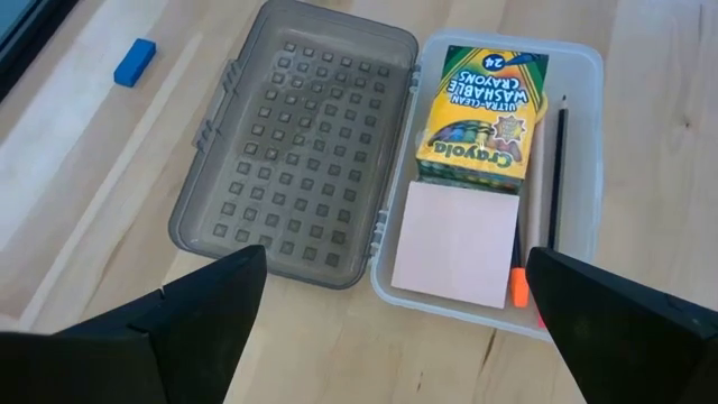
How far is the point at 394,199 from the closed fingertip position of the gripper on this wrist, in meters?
0.157

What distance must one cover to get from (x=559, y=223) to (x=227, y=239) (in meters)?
0.246

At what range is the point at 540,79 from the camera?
0.251m

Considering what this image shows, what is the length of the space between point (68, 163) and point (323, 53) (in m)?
0.248

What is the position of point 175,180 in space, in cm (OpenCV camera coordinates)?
(-15.9, -2.2, 30.8)

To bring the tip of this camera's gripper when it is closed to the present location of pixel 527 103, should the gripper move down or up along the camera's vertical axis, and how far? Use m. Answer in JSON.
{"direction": "up", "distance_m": 0.088}

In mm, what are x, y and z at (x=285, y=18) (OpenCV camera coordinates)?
(-72, -176, 339)

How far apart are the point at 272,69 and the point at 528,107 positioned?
0.218 m

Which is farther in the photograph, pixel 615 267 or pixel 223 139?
pixel 223 139

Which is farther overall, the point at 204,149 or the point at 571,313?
the point at 204,149

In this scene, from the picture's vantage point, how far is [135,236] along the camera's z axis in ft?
0.961

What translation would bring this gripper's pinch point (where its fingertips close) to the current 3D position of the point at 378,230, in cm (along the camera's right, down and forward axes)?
(0.2, -0.1, 15.0)

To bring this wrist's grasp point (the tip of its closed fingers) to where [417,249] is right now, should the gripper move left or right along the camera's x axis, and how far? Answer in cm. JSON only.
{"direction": "right", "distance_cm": 3.0}

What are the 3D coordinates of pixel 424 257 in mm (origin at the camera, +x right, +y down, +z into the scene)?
(44, 37, 257)

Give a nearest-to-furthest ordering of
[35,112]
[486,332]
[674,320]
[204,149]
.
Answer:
[674,320] < [486,332] < [204,149] < [35,112]

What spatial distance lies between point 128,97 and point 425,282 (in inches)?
12.60

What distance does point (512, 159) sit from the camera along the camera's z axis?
23.8 cm

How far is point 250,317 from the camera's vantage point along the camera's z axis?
0.096 metres

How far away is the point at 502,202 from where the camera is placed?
0.255m

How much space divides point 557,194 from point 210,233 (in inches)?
10.38

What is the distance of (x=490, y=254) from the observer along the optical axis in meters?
0.252

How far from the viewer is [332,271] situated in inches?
10.34

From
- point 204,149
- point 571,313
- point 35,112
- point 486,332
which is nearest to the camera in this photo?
point 571,313

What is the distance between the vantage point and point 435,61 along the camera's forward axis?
0.289 metres

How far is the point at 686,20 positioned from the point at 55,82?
58.8 centimetres

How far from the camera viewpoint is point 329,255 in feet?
0.872

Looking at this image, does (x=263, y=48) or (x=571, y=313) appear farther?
(x=263, y=48)
